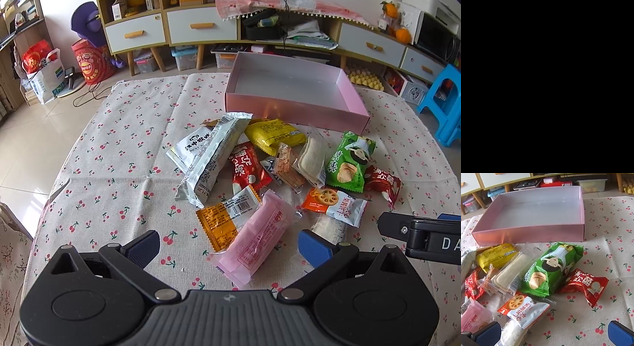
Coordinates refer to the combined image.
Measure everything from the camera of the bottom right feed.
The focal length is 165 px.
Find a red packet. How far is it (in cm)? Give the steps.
Pixel: (586, 285)
Endpoints: (566, 278), (602, 293)
Span in the image = √((602 - 566)² + (293 - 278)²) = 39 px
Physical span ≈ 6.0 cm
Depth = focal length × physical span / span in the image = 165 × 6.0 / 39 = 25.4 cm
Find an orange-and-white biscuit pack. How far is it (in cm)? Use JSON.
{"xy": [524, 310], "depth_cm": 21.9}
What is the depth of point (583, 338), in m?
0.220
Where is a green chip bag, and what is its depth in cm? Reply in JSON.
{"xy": [552, 269], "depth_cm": 24.5}
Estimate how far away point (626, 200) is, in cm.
40.4
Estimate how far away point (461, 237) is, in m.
0.411
